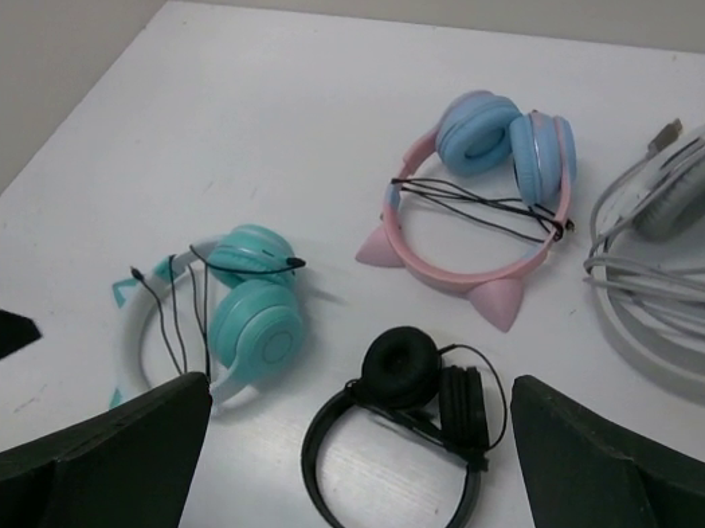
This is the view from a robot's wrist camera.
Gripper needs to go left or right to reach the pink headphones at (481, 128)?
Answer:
right
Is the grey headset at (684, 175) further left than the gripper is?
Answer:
No.
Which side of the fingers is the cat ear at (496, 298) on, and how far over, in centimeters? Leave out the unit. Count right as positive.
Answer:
+10.8
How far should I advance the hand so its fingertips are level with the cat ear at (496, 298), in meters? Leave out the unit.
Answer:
0.233
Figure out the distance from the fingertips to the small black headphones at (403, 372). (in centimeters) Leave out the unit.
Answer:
27.1
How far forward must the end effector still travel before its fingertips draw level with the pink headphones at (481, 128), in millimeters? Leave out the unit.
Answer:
377
